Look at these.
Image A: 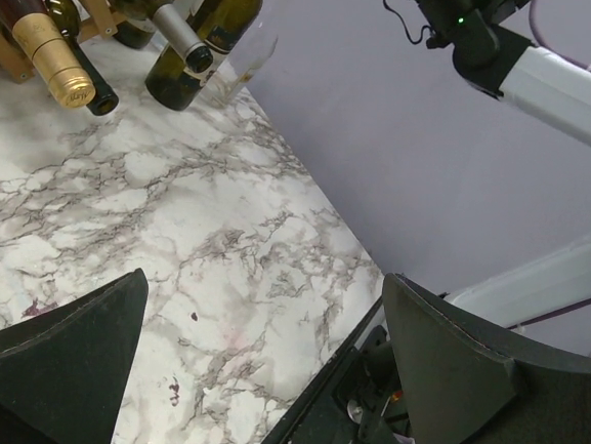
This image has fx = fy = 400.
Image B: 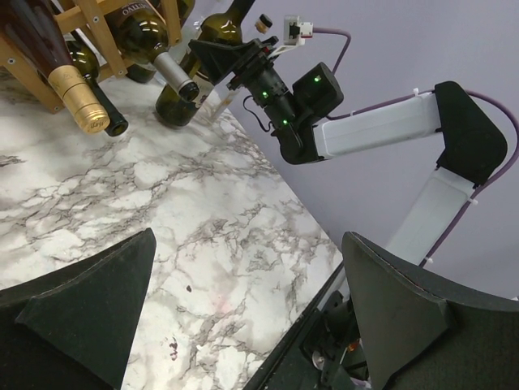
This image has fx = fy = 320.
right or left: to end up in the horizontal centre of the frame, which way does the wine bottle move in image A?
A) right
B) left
A)
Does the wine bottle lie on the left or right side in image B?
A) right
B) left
B)
